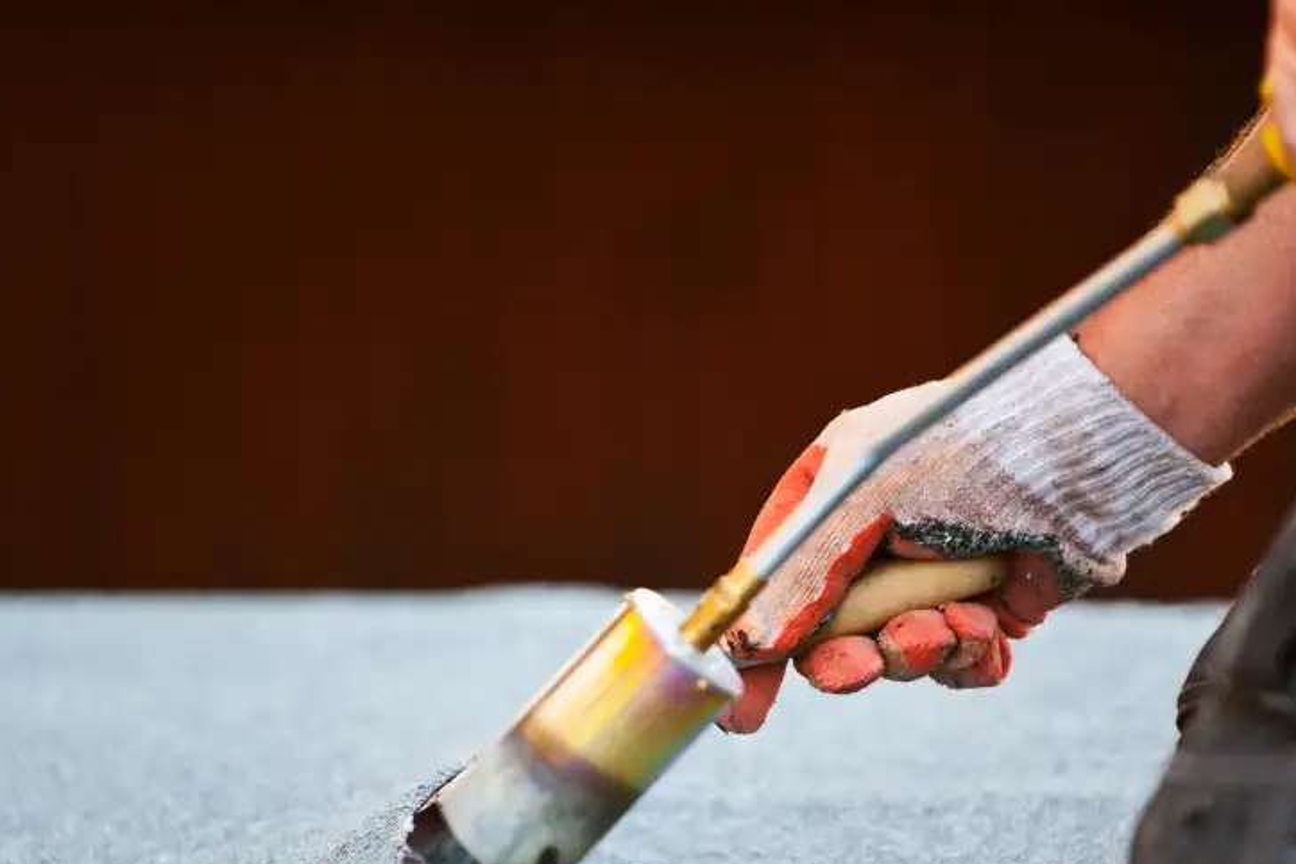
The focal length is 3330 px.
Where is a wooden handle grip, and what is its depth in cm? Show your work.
Position in the image: (906, 592)
Endpoints: (799, 648), (1005, 559)
Apparent size = √((1005 - 799)² + (648 - 559)²) = 224 px
True size ≈ 8.9 cm
Depth = focal length × true size / apparent size = 3330 × 8.9 / 224 = 132.3 cm
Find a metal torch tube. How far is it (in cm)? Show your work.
Position in the image: (971, 385)
Endpoints: (745, 567), (1175, 228)
Apparent size = √((1175 - 745)² + (567 - 228)²) = 548 px
True size ≈ 19.8 cm
Depth = focal length × true size / apparent size = 3330 × 19.8 / 548 = 120.3 cm
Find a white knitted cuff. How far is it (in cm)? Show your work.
Position in the image: (1087, 453)
Endpoints: (990, 385), (1180, 517)
Apparent size = √((1180 - 990)² + (517 - 385)²) = 231 px
True size ≈ 9.0 cm
Depth = focal length × true size / apparent size = 3330 × 9.0 / 231 = 129.7 cm
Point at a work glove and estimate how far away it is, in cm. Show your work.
Position in the image: (965, 503)
Endpoints: (729, 650), (1155, 424)
Apparent size = √((1155 - 729)² + (650 - 424)²) = 482 px
True size ≈ 18.8 cm
Depth = focal length × true size / apparent size = 3330 × 18.8 / 482 = 129.9 cm
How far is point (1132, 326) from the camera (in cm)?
129.3
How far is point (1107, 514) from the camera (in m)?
1.32
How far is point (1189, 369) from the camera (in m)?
1.29
